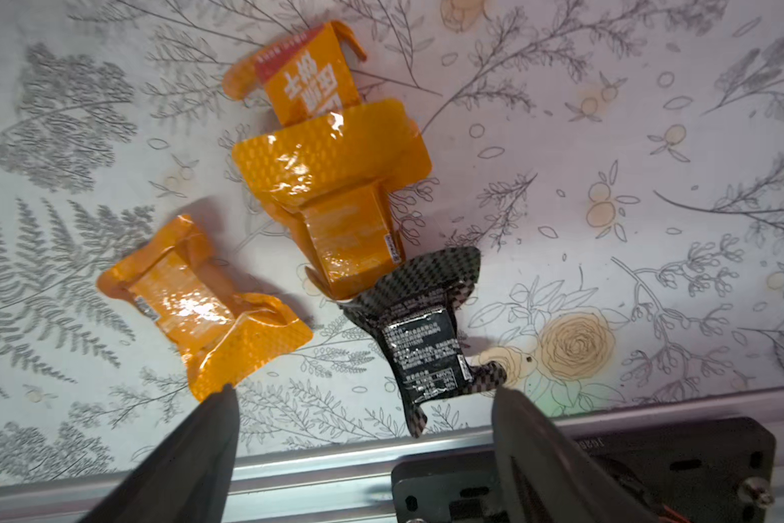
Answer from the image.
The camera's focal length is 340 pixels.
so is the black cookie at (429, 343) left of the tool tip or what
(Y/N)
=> N
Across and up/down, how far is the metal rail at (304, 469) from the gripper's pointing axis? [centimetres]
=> 3.5 cm left, 12.5 cm down
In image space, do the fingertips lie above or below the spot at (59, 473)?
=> above
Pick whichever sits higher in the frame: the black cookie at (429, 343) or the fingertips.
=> the black cookie at (429, 343)
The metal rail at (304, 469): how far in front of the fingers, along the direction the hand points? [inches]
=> 2.2 in
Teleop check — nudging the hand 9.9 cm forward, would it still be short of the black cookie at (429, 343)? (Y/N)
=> N
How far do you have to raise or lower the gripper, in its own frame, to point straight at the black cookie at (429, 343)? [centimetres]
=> 3.3 cm down
